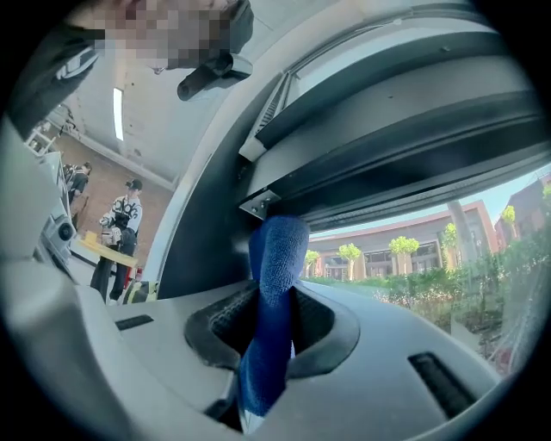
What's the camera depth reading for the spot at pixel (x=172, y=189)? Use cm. Around 287.6 cm.
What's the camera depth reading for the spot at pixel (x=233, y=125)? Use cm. Around 16.6 cm.
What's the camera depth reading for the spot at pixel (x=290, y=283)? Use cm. Around 8.9 cm.
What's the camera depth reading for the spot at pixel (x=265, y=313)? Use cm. Around 8.3 cm.
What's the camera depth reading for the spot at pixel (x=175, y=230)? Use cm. Around 9.8 cm.
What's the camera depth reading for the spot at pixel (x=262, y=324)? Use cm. Around 8.1 cm.
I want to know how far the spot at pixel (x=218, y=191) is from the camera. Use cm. Around 13.3 cm.
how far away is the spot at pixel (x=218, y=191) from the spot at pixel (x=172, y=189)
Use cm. Around 389.3 cm.
